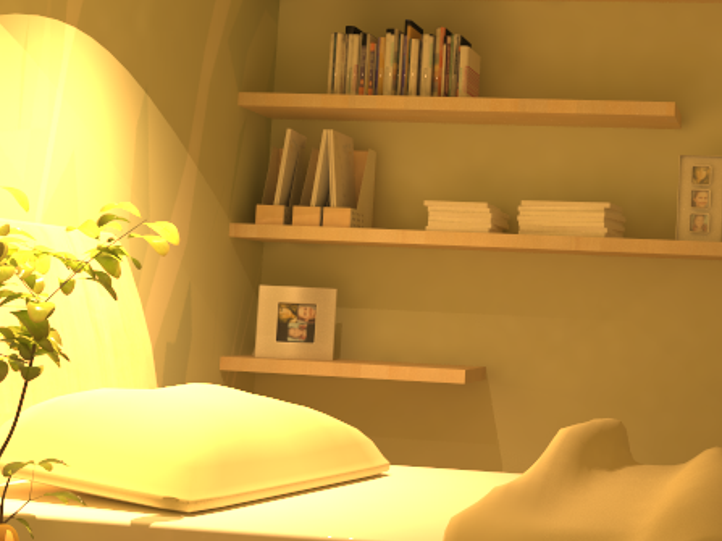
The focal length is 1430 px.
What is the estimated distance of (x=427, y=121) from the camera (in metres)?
4.53

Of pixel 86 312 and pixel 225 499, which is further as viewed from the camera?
pixel 86 312

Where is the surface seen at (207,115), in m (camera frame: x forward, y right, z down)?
(4.20, -0.44, -0.45)

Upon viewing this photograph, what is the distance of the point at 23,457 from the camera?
264 cm

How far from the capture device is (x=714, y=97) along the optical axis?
169 inches

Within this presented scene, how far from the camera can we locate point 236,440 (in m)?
2.69

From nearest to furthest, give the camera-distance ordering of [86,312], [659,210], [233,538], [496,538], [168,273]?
[496,538] < [233,538] < [86,312] < [168,273] < [659,210]

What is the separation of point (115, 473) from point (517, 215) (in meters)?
1.96

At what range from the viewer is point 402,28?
4.59m

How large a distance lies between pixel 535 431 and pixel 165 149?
1426 millimetres

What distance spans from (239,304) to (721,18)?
1.73 metres

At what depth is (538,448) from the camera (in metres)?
4.42

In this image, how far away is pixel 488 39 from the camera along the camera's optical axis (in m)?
4.51

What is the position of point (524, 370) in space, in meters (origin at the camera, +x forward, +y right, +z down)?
(4.44, 0.51, 0.31)

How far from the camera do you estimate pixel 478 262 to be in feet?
14.8

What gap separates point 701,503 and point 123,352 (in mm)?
1630

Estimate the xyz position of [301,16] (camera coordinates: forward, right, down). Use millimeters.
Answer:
(4693, -195, -828)

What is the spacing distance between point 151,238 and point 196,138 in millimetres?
1721

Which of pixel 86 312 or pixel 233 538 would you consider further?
pixel 86 312

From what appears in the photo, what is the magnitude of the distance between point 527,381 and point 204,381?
0.97 m

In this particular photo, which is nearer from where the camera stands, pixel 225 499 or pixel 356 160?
pixel 225 499

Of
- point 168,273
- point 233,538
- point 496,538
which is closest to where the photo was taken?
point 496,538

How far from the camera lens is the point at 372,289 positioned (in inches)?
181
